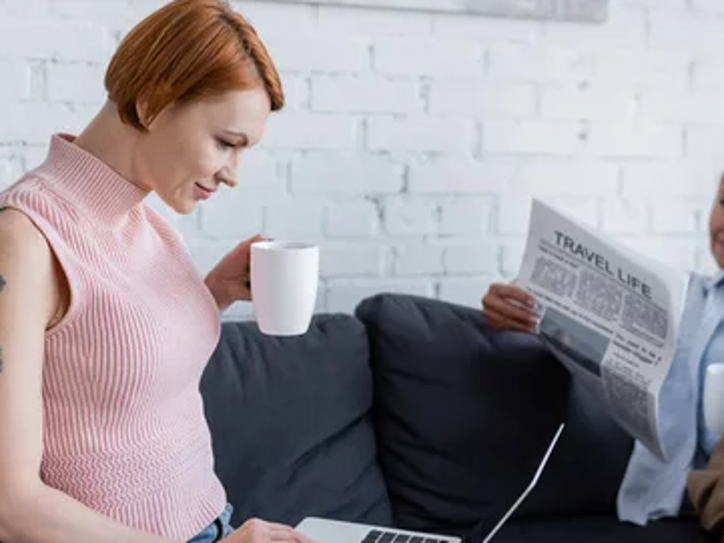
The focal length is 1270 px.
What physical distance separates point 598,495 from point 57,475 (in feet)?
3.62

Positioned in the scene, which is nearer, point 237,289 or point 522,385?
point 237,289

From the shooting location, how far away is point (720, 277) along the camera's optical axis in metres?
2.27

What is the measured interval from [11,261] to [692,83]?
1.71 meters

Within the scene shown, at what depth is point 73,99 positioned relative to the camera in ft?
6.80

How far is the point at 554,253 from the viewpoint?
2.05 metres

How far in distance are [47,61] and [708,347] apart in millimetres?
1228

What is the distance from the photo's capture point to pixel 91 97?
6.84 feet

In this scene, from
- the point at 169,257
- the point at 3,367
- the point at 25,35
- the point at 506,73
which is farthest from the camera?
the point at 506,73

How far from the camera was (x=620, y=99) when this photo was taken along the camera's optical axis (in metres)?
2.51

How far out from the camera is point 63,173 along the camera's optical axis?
138 cm

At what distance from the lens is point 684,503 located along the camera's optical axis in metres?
2.18

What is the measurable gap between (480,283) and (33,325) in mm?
1331

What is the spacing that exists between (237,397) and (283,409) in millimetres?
80

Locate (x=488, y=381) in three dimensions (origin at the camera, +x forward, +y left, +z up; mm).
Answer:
(2100, -209, -182)

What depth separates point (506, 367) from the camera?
2.12m

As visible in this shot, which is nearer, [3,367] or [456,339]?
[3,367]

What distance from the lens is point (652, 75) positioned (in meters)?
2.53

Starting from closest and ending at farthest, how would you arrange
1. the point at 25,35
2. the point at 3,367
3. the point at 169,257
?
the point at 3,367, the point at 169,257, the point at 25,35

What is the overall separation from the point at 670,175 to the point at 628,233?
0.15 meters

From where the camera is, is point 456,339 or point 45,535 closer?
point 45,535

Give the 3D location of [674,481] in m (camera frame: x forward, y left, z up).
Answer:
(2.14, -0.52, -0.35)

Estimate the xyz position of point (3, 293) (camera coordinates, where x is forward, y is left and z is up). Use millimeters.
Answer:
(1238, 354, -22)
